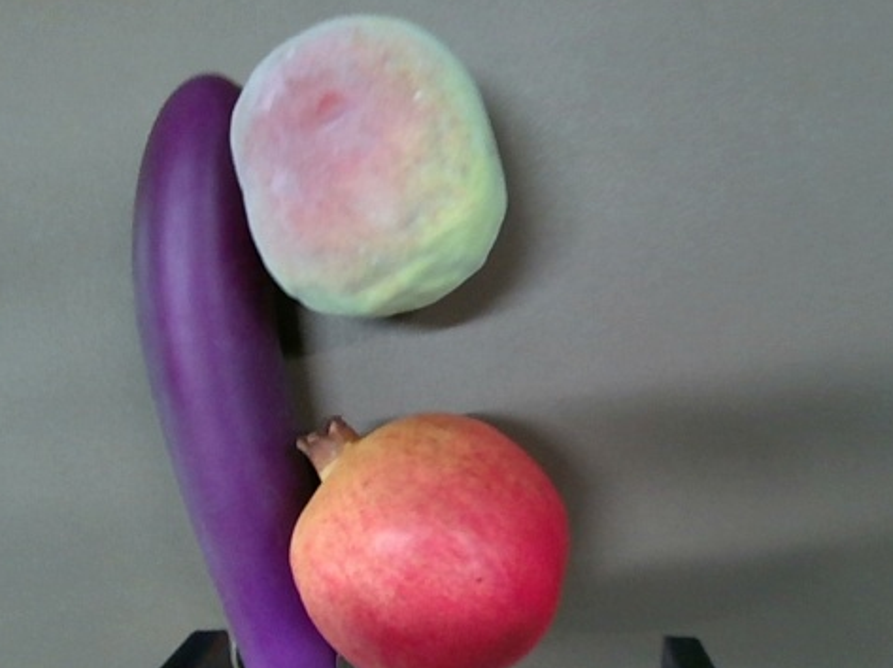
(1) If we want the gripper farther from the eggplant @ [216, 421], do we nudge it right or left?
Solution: right
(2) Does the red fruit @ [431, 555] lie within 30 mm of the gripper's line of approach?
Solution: yes
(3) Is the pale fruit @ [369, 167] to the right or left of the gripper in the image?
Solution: left
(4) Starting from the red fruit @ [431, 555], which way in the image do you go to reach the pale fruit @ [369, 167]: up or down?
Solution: up
